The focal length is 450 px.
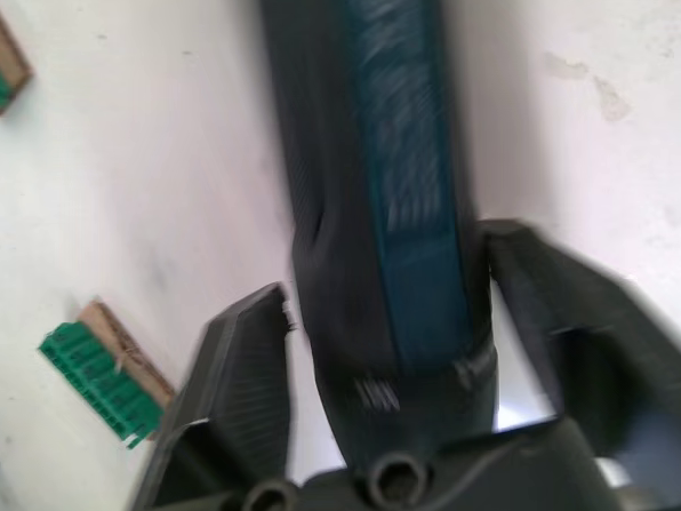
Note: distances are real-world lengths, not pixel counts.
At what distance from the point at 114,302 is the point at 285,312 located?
94 mm

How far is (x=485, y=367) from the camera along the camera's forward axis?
0.091 m

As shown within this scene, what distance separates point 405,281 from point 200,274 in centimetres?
8.7

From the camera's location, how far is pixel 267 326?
0.091 metres

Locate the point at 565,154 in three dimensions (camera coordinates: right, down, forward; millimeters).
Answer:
(48, -22, 93)

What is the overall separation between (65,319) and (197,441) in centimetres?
14.3

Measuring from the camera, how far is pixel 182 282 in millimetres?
149

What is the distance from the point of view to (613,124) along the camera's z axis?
89mm

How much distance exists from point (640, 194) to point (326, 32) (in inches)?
2.90

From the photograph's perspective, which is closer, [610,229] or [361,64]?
[361,64]

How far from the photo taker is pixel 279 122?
0.078m

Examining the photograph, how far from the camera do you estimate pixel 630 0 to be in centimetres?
8.1

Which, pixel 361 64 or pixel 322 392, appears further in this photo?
pixel 322 392

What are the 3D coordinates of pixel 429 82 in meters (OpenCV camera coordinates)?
(0.014, -0.027, 0.069)

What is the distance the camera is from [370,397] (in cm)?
8.7

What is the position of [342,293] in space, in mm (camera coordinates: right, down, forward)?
(0, 7, 79)

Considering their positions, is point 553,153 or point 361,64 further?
point 553,153

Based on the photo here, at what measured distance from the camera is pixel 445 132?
0.238ft

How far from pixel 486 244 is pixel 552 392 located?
0.030 meters

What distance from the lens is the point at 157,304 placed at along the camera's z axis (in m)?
0.157
